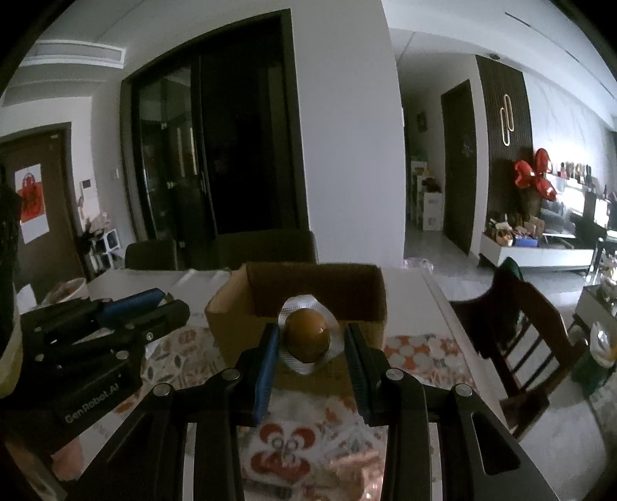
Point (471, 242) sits 2.3 m from the camera.
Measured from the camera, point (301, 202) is 1.4 m away.
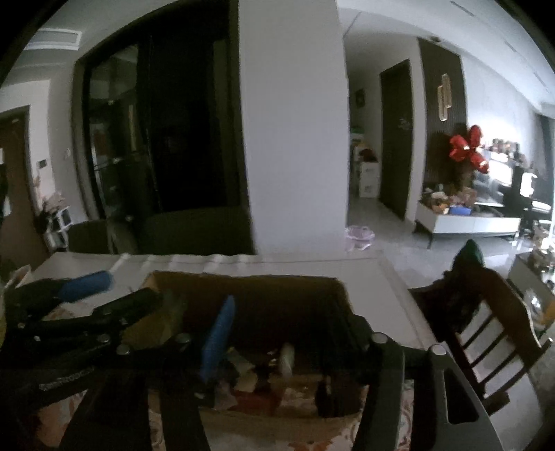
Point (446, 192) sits 1.8 m from the camera.
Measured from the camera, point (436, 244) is 1.8 m away.
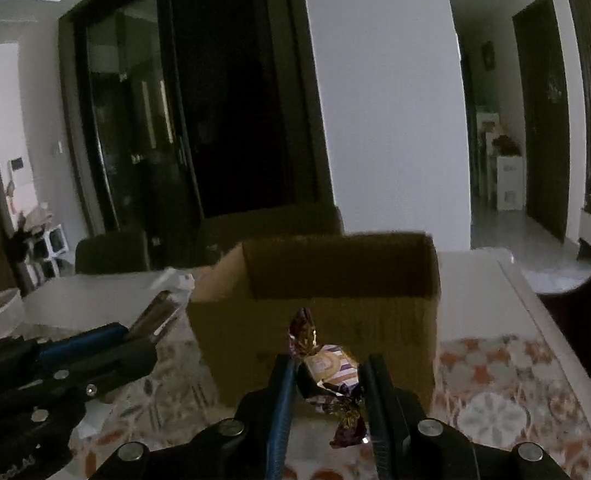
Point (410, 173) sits 1.3 m from the camera.
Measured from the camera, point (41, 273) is 1.8 m away.
